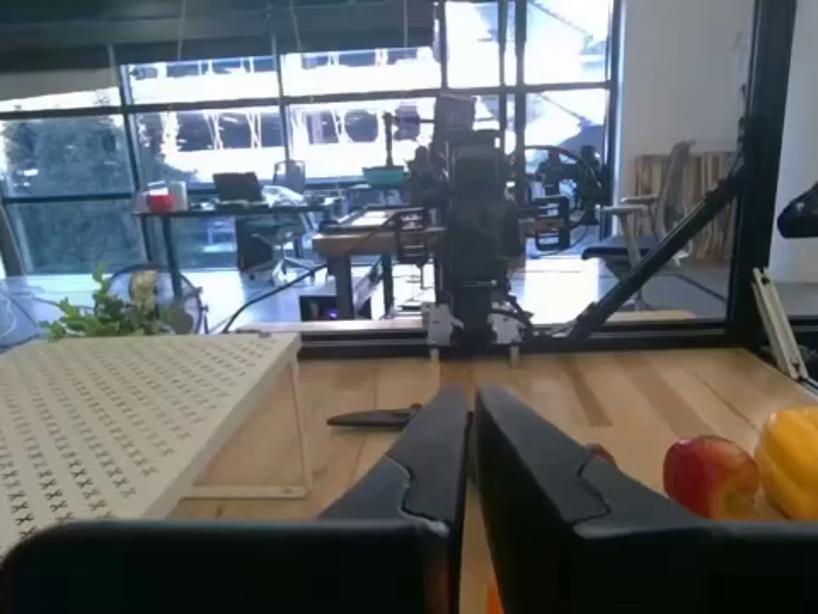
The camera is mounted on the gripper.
**Question:** tool tip to the red fruit near (x=713, y=471), distance please
(in centimeters)
**Answer:** approximately 33.5 cm

